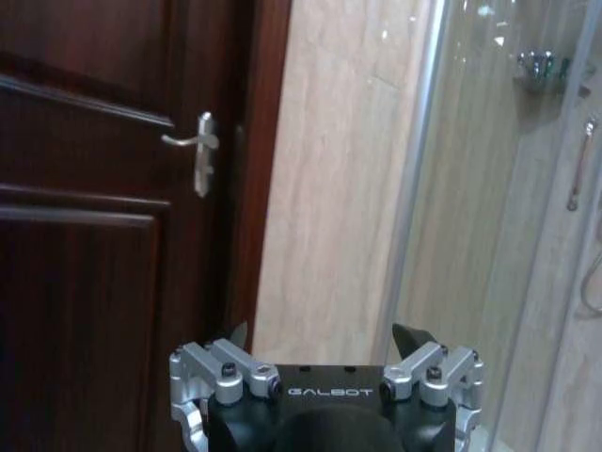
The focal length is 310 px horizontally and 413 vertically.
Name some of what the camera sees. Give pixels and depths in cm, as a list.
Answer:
- silver door handle [202, 142]: 72.1 cm

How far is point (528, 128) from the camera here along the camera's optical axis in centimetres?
75.7

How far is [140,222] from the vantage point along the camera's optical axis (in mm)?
681

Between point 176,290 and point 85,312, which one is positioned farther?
point 176,290

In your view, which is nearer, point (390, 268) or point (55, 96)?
point (55, 96)

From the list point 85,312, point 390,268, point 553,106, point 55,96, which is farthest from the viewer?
point 390,268

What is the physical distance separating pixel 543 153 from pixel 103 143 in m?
0.984

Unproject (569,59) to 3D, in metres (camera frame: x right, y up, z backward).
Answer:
(0.610, 0.292, -0.702)

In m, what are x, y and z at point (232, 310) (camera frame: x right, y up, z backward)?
(-0.168, -0.142, -0.720)

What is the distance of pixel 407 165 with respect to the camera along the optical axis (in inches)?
39.34

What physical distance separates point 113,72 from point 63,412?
55.4 cm

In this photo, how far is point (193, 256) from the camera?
2.494ft

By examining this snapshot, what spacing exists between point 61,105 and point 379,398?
0.689 m

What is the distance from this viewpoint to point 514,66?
0.787 metres

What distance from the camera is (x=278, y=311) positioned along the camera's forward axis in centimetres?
80.9

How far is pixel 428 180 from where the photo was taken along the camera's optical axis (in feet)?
3.165

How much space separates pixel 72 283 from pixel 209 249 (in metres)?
0.283

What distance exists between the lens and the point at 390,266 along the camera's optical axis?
40.54 inches
